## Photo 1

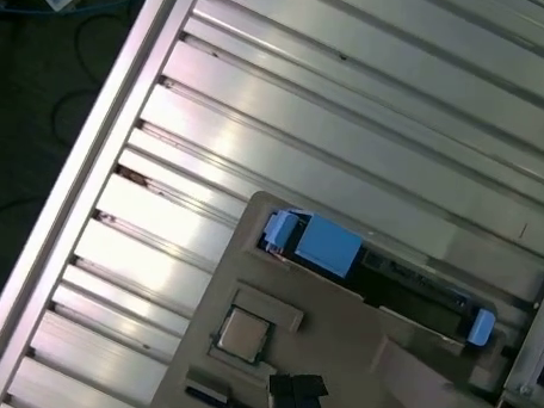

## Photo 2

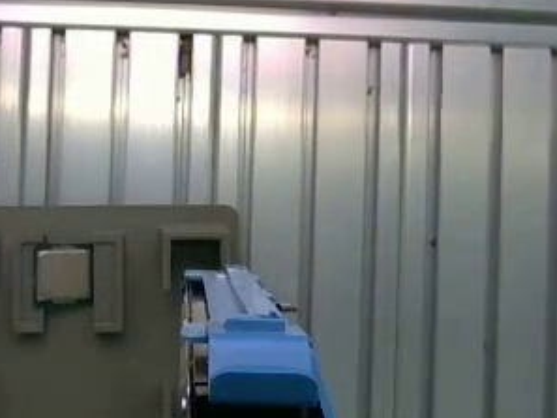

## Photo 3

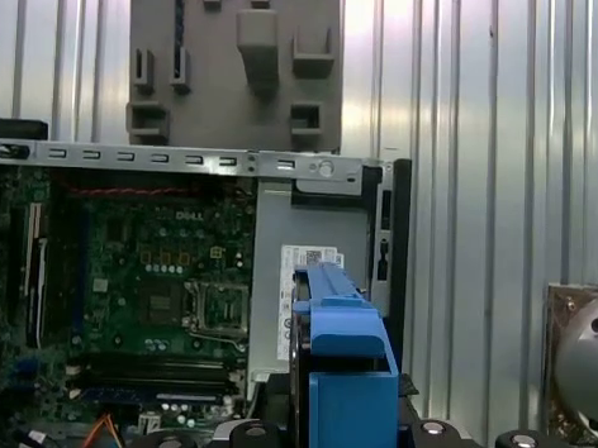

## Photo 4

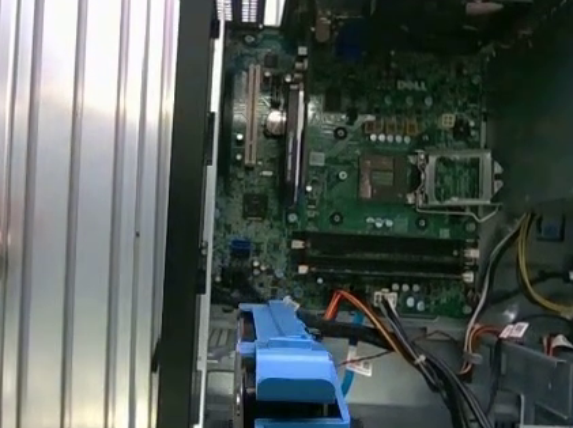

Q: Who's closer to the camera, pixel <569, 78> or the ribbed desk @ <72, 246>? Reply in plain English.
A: Between pixel <569, 78> and the ribbed desk @ <72, 246>, the one closer to the camera is pixel <569, 78>.
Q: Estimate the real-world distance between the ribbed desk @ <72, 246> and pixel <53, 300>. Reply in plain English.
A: The ribbed desk @ <72, 246> and pixel <53, 300> are 2.0 inches apart.
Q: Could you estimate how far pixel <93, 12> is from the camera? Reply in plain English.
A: The camera sees pixel <93, 12> at a depth of 19.4 inches.
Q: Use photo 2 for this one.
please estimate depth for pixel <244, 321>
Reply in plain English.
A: The camera is separated from pixel <244, 321> by 5.4 inches.
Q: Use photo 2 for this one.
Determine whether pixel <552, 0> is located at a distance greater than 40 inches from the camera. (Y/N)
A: N
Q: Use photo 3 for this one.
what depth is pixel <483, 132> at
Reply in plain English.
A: In camera coordinates, pixel <483, 132> has a depth of 20.0 inches.
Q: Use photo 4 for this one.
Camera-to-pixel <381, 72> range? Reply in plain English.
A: Pixel <381, 72> has a depth from the camera of 19.2 inches.
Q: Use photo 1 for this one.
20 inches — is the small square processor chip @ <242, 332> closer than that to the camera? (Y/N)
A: Y
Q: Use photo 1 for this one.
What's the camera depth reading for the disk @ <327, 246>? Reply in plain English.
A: The camera sees the disk @ <327, 246> at a depth of 8.6 inches.
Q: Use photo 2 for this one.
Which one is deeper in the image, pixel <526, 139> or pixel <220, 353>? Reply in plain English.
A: Of the pair pixel <220, 353> and pixel <526, 139>, the one farther out is pixel <526, 139>.
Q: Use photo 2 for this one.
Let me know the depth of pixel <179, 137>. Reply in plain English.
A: The estimated depth of pixel <179, 137> from the camera is 18.3 inches.
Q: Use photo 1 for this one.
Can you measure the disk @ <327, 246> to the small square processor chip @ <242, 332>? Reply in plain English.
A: The Euclidean distance from the disk @ <327, 246> to the small square processor chip @ <242, 332> measures 6.4 inches.
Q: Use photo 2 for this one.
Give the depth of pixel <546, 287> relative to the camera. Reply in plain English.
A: From the lens, pixel <546, 287> is about 19.6 inches away.
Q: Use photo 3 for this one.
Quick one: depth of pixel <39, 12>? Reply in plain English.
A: The distance from the camera to pixel <39, 12> is 19.5 inches.
